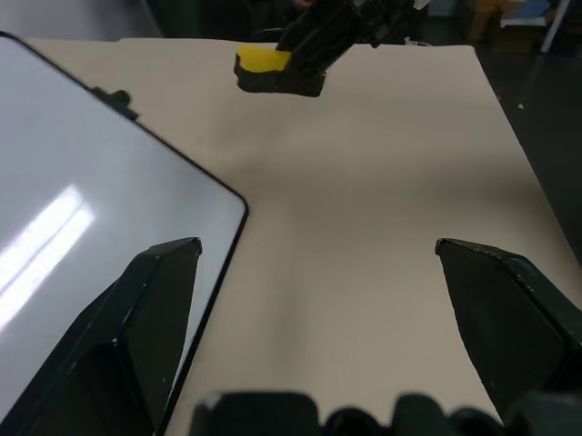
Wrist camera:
the held eraser located at [265, 62] distance from lens ... 24 centimetres
line length the point at [313, 34] to the held eraser located at [265, 62] ... 4 centimetres
the point at [254, 87] camera range ... 24 centimetres
the point at [313, 34] depth (from camera) ... 23 centimetres
distance from camera to the point at [183, 214] ... 25 centimetres
the point at [236, 67] camera range ... 24 centimetres
the point at [155, 272] depth estimate ... 7 centimetres
